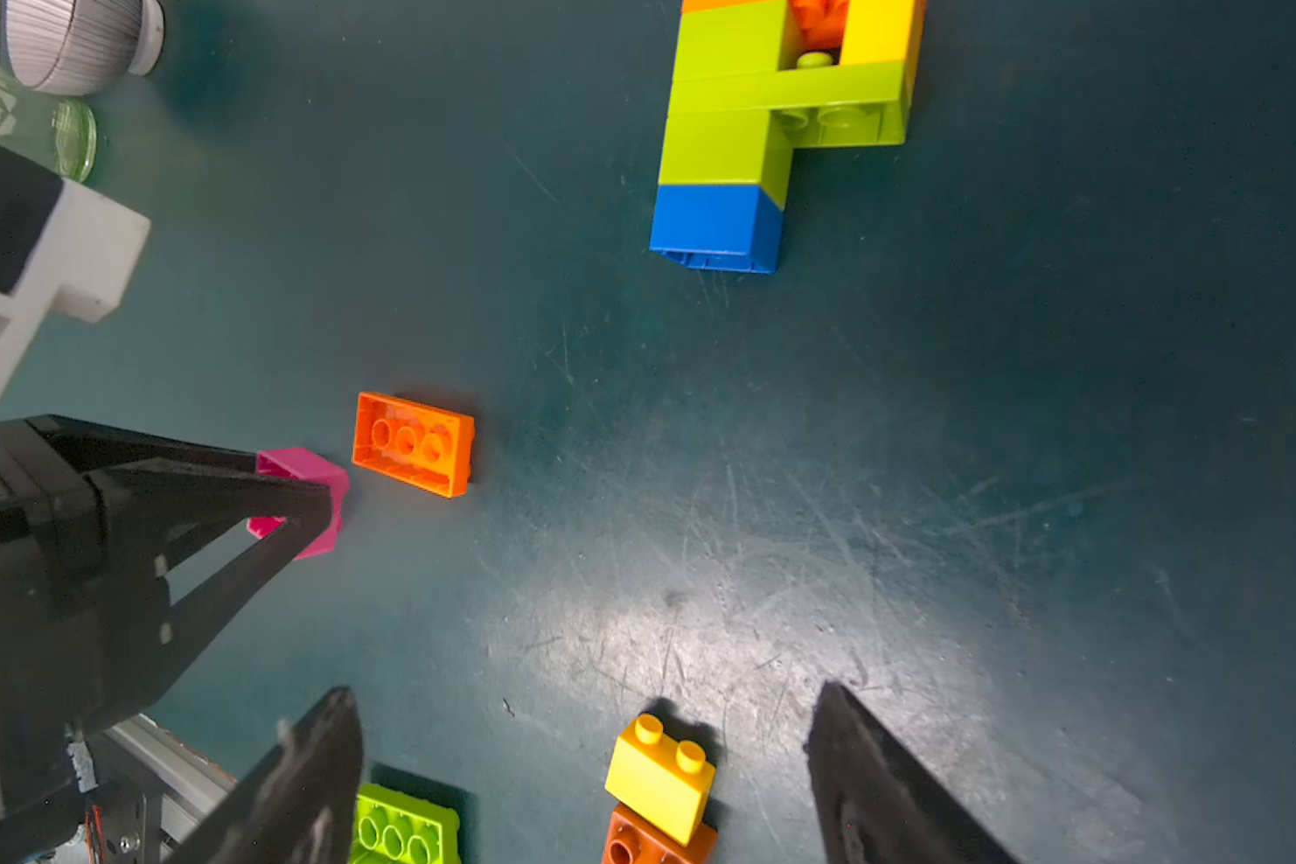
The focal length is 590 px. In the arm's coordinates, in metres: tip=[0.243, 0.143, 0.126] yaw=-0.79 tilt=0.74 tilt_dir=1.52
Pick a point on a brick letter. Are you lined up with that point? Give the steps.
Brick letter: pixel (783, 92)
Where the gripper would land if lowered vertically: (765, 570)
Gap right in the picture ≈ 0.015 m
Gap up in the picture ≈ 0.133 m
Picture right, in the arm's axes = (cos(yaw), sin(yaw)) = (cos(-0.79), sin(-0.79)) = (0.704, -0.710)
Picture up, in the arm's axes = (-sin(yaw), cos(yaw)) = (0.710, 0.704)
Move = gap right × picture right + gap up × picture up = 0.015 × (0.704, -0.710) + 0.133 × (0.710, 0.704) = (0.105, 0.083) m
Target = tip + move = (0.243, 0.143) + (0.105, 0.083) = (0.348, 0.226) m
Length of the move = √(0.105² + 0.083²) = 0.134 m
Lined up (within 0.02 m)? 0.134 ≥ 0.02, so no
